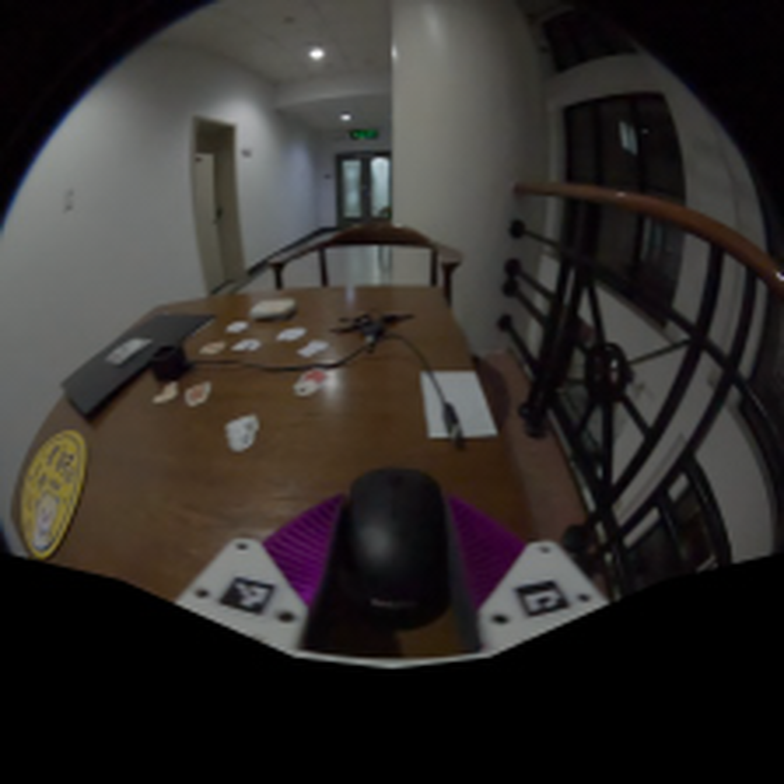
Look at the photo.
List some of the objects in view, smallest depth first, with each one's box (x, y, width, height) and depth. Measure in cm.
1. black cable: [382, 332, 84, 116], 26.7 cm
2. white paper sheet: [420, 371, 77, 67], 31.1 cm
3. black cylindrical object: [150, 346, 39, 36], 31.8 cm
4. wooden chair: [270, 220, 192, 84], 110.6 cm

